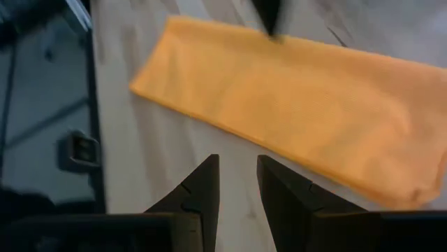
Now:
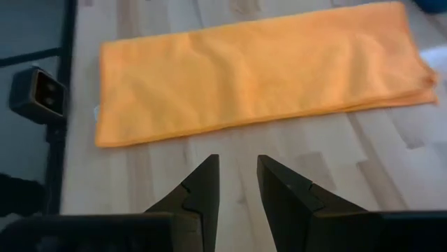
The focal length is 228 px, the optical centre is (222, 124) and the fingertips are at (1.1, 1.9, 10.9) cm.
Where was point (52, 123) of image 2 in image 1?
[91, 172]
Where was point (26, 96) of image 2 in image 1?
[66, 157]
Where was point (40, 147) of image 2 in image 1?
[87, 192]
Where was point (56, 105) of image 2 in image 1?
[91, 158]
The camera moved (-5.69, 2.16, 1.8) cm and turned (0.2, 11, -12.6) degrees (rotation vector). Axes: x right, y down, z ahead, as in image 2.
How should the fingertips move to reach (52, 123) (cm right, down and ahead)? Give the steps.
Same point in image 1: (91, 172)
Lens distortion: small
Corrected for the turn = (91, 172) rotated by (-0.2, -11, 12.6) degrees = (16, 141)
Parallax in x = 16 - 52 = -36 px
Pixels from centre = 16 - 222 = -206 px
Depth = (focal length × move right - pixels from centre × move ahead) / parallax = (228 × (-5.69) - (-206) × 1.8) / (-36) = (-1297.32 - (-370.8)) / (-36) = -926.52 / (-36) = 25.7 cm
Right of the camera ≈ -19.4 cm
Down from the camera ≈ -0.1 cm
Offset = (right, down, depth) - fingertips = (-19.4, -0.1, 25.7) - (1.1, 1.9, 10.9) = (-20.5, -2.0, 14.8) cm
Between the fingers? no
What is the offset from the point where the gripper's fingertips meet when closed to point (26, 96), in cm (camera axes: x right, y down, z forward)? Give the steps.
Same point in image 1: (66, 157)
Lens distortion: small
Corrected for the turn = (66, 157) rotated by (-0.2, -11, 12.6) degrees = (-13, 117)
Parallax in x = -13 - 26 = -39 px
Pixels from centre = -13 - 222 = -235 px
Depth = (focal length × move right - pixels from centre × move ahead) / parallax = (228 × (-5.69) - (-235) × 1.8) / (-39) = (-1297.32 - (-423)) / (-39) = -874.32 / (-39) = 22.4 cm
Right of the camera ≈ -19.5 cm
Down from the camera ≈ -2.8 cm
Offset = (right, down, depth) - fingertips = (-19.5, -2.8, 22.4) - (1.1, 1.9, 10.9) = (-20.6, -4.7, 11.5) cm
Between the fingers? no
